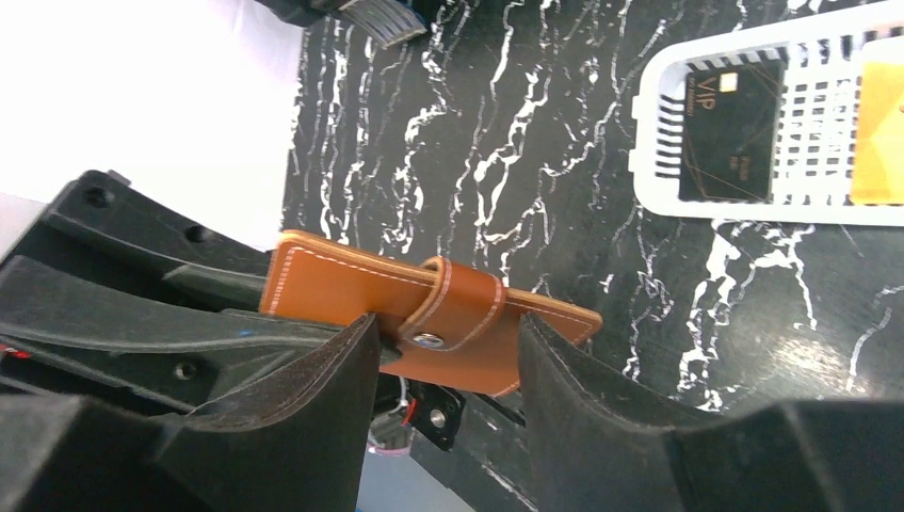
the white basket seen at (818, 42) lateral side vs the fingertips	Right
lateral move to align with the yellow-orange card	23.5cm to the right
